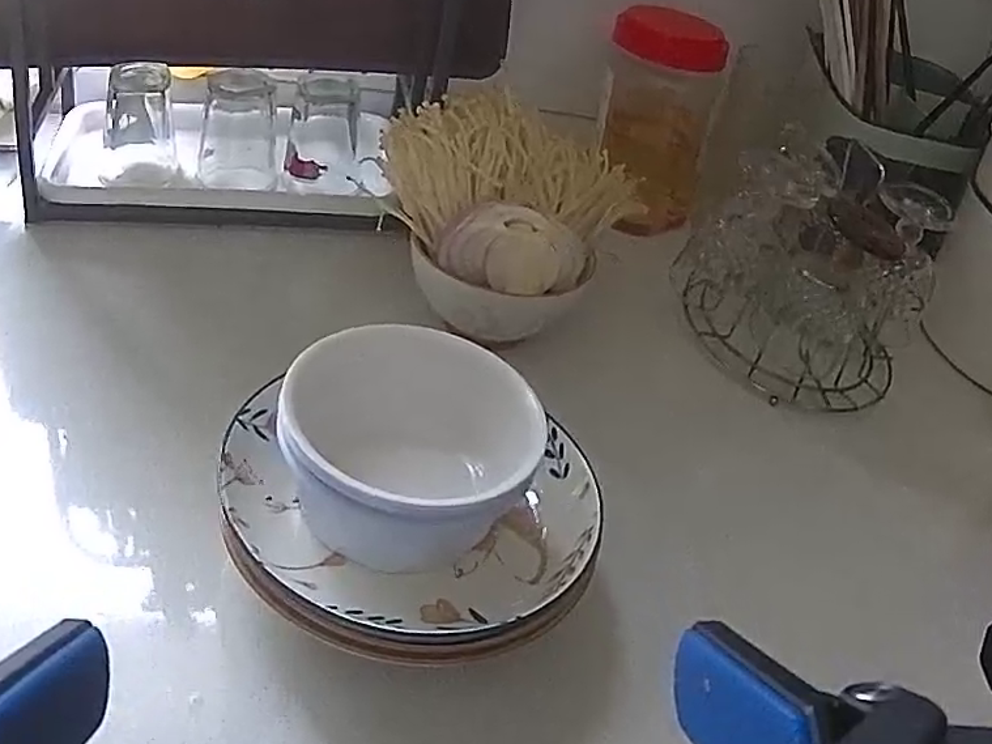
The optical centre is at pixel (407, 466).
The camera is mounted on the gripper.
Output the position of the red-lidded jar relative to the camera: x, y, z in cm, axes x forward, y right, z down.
(69.3, 20.8, -25.9)
